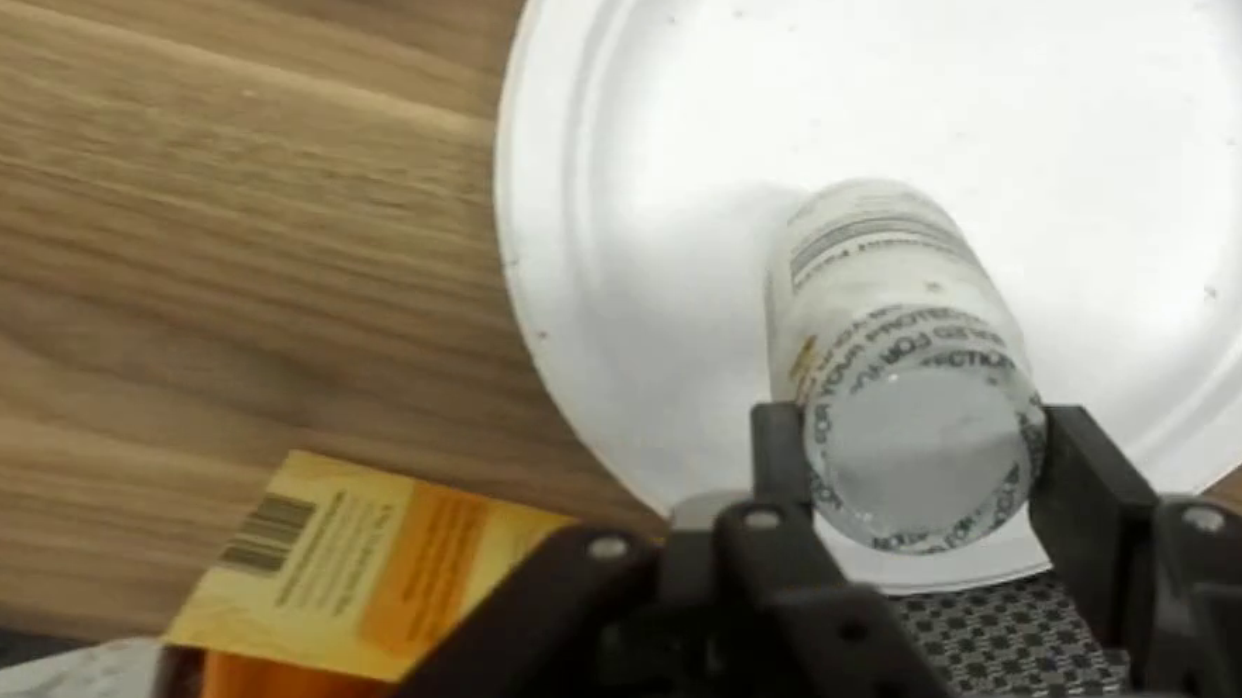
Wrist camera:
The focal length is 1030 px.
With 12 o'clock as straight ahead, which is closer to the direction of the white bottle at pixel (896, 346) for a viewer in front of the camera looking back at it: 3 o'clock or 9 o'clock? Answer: 9 o'clock.
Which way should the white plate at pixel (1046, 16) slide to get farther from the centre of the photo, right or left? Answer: Right.
